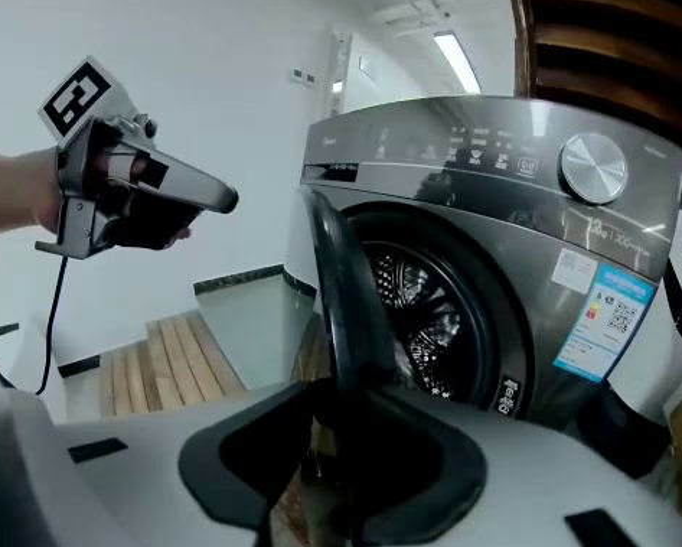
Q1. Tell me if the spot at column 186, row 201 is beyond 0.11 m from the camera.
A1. yes

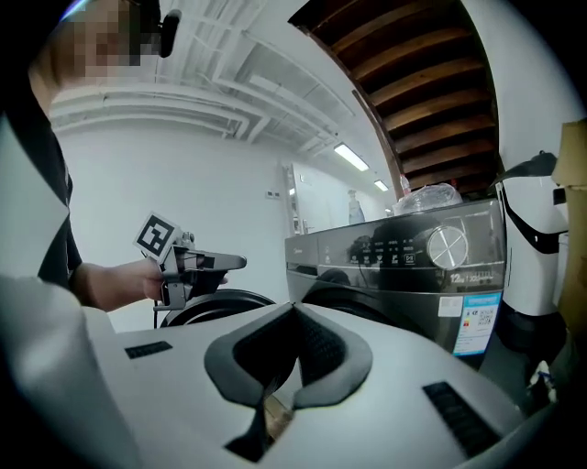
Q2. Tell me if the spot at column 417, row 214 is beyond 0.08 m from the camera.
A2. yes

